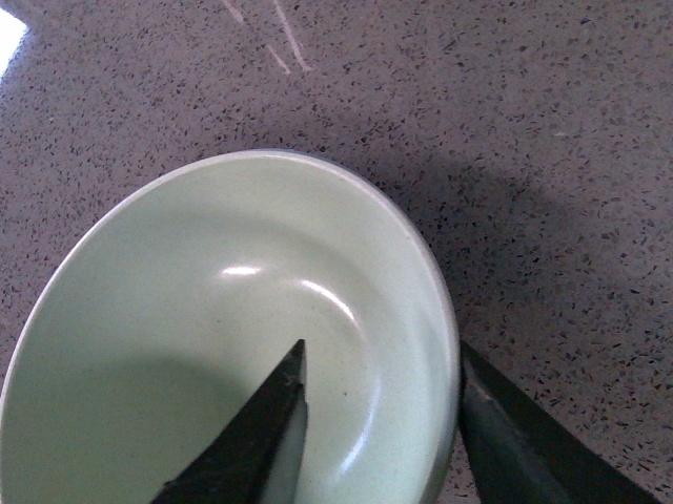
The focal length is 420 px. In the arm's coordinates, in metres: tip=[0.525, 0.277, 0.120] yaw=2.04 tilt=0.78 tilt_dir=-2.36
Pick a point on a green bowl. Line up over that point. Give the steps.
Green bowl: pixel (248, 252)
Spot straight below the gripper: (399, 350)
Offset right in the image ~ -0.057 m
Offset up in the image ~ 0.036 m
Image right, in the arm's axes = (cos(yaw), sin(yaw)) = (cos(2.04), sin(2.04)) = (-0.452, 0.892)
Image up, in the arm's axes = (-sin(yaw), cos(yaw)) = (-0.892, -0.452)
Move = offset right * image right + offset up * image up = -0.057 * (-0.452, 0.892) + 0.036 * (-0.892, -0.452) = (-0.006, -0.067) m
New position = tip + move = (0.525, 0.277) + (-0.006, -0.067) = (0.519, 0.210) m
Distance to move = sqrt((-0.006)**2 + (-0.067)**2) = 0.067 m
Already lined up (within 0.02 m)? 0.067 >= 0.02, so no
